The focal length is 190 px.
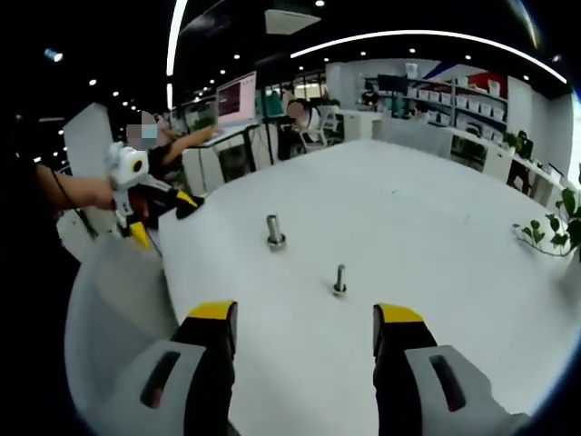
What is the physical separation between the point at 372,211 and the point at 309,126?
6.422 ft

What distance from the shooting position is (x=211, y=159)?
1.853 meters

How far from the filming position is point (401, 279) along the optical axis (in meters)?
0.261

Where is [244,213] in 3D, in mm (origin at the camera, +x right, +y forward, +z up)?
(-133, 475, 26)

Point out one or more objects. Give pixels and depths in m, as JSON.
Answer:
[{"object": "person", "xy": [304, 117], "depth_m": 1.983}, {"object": "screen", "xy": [234, 99], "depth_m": 0.723}]

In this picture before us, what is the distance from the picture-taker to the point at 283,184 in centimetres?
58.8

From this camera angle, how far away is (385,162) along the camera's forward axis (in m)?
0.694

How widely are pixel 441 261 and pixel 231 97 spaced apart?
3.238 ft

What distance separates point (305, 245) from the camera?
354 millimetres

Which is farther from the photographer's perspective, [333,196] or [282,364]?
[333,196]

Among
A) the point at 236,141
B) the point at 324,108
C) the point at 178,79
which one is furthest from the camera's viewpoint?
the point at 178,79

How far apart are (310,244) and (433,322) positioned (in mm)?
251

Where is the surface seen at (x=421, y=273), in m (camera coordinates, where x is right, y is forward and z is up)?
(0.202, 0.260, -0.082)

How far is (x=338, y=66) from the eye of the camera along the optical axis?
3.242m

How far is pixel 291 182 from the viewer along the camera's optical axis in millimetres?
597

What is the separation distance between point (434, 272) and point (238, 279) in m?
0.331

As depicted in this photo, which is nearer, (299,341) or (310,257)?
(299,341)

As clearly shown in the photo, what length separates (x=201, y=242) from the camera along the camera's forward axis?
394 millimetres
